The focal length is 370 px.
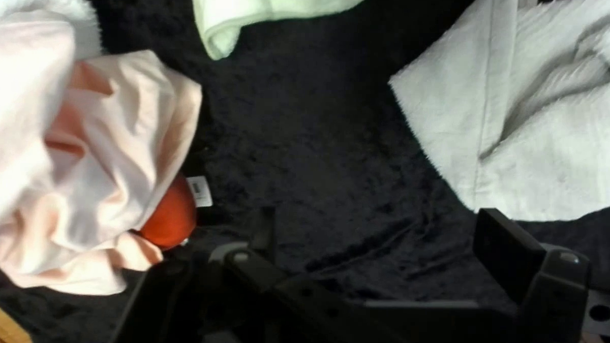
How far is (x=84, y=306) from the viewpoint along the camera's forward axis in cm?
45.3

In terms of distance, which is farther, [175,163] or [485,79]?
[175,163]

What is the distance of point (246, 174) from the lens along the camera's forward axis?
0.353m

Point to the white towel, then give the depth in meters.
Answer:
(554,152), 0.266 meters

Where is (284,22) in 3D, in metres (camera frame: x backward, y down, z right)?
(-0.289, -0.116, -0.016)

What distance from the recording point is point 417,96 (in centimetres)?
28.7

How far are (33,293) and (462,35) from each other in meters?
0.533

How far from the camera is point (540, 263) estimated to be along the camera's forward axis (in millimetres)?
120

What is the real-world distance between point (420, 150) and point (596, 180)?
0.416 feet

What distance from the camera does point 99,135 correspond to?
240mm

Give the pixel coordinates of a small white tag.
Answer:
(200, 191)

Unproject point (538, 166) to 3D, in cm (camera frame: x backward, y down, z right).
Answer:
(-28.0, -0.4, 17.6)

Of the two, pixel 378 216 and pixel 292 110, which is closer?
pixel 292 110

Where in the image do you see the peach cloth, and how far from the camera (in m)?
[106,152], 0.242 m

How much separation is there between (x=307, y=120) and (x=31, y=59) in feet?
0.635

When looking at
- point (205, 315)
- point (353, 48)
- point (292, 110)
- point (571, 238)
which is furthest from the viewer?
point (571, 238)

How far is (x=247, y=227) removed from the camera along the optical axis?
0.379 metres

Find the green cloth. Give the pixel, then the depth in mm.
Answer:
[274, 4], 264 mm

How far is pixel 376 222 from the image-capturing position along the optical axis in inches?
14.29

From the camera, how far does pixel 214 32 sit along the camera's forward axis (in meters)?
0.254

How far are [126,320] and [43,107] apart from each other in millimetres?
181
